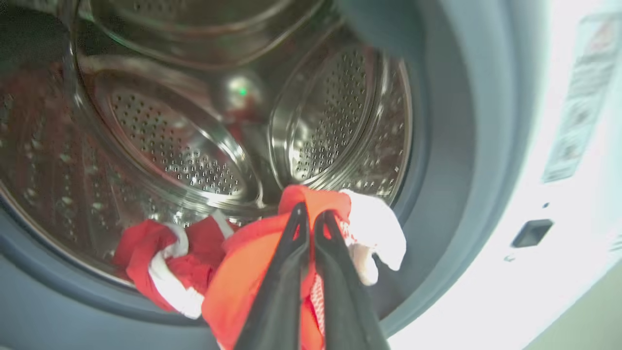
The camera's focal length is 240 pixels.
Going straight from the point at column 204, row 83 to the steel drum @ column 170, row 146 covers 5.5 inches.
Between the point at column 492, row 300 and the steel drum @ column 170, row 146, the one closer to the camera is the point at column 492, row 300.
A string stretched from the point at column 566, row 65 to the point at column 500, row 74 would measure 1.4 inches.
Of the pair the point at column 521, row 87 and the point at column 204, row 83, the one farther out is the point at column 204, row 83.
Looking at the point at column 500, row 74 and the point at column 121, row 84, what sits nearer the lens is the point at column 500, row 74.
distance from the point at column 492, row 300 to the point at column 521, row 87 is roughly 6.9 inches
